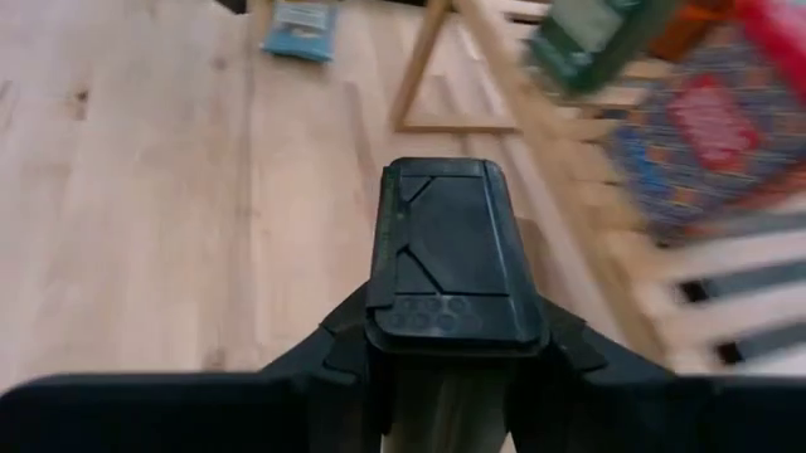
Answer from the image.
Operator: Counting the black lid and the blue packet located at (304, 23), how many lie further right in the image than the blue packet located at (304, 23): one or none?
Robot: one
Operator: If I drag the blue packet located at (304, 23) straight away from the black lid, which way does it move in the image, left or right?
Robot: left
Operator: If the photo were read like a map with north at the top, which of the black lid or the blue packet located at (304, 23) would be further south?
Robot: the black lid
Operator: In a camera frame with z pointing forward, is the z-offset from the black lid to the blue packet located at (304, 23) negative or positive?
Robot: positive
